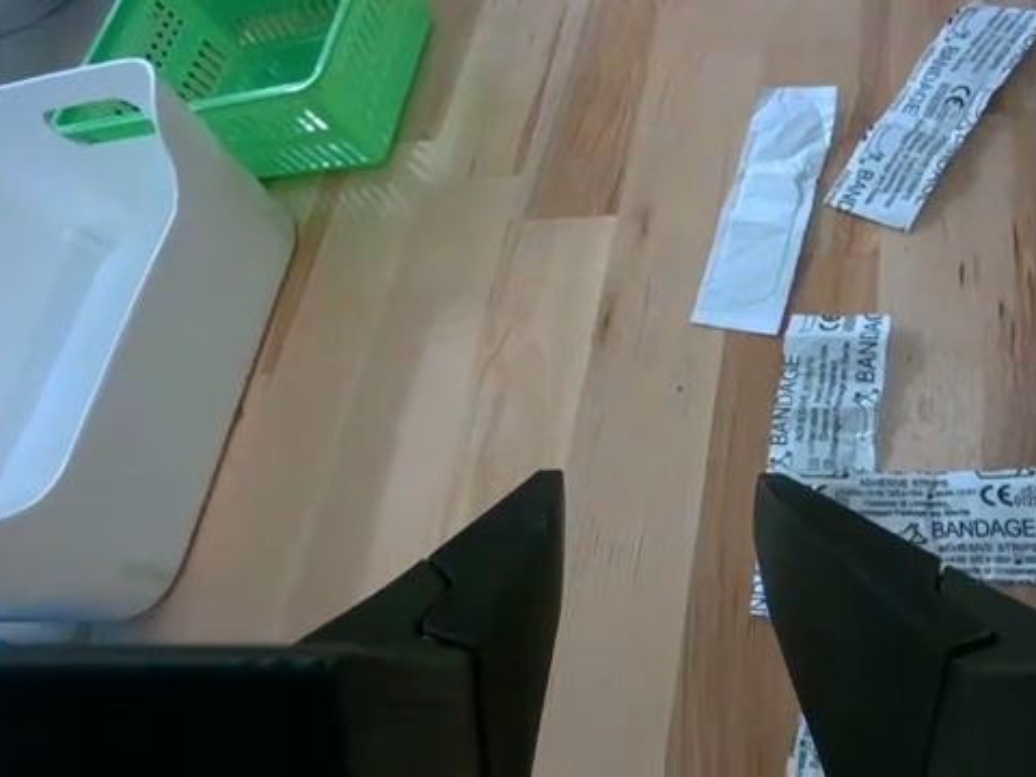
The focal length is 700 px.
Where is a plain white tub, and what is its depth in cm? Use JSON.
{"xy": [98, 255], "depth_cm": 34.1}
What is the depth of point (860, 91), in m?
0.237
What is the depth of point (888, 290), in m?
0.207
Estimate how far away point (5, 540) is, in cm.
20.0
